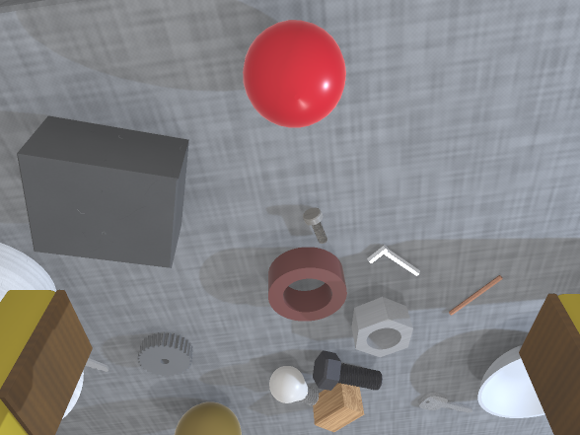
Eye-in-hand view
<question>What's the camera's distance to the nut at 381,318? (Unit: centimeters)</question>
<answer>31.1 centimeters.</answer>
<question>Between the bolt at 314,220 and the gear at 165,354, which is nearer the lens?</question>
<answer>The bolt.</answer>
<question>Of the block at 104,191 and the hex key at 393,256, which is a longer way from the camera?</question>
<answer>The hex key.</answer>
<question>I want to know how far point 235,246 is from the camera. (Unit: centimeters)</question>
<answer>28.8 centimeters.</answer>
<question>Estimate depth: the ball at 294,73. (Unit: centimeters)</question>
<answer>17.6 centimeters.</answer>
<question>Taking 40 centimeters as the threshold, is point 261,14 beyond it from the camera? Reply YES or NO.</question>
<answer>NO.</answer>
